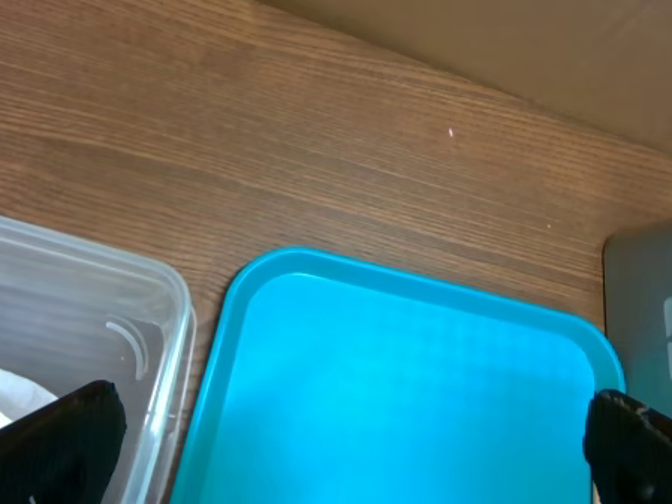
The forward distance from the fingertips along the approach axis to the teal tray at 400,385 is 7.2 inches.
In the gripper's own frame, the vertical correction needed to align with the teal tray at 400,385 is 6.5 inches down.
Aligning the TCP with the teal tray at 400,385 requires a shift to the right.
